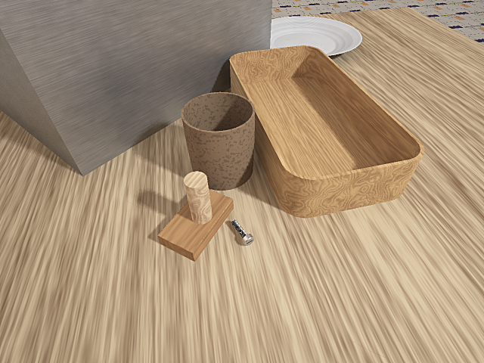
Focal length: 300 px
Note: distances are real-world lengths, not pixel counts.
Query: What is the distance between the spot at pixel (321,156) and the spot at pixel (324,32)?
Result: 41.9 centimeters.
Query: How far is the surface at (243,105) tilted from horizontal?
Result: 90 deg.
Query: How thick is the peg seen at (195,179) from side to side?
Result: 2.0 centimeters.
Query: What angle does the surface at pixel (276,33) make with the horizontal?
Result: 19 deg.
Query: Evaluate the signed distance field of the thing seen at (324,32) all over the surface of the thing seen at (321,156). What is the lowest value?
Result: 3.6 centimeters.
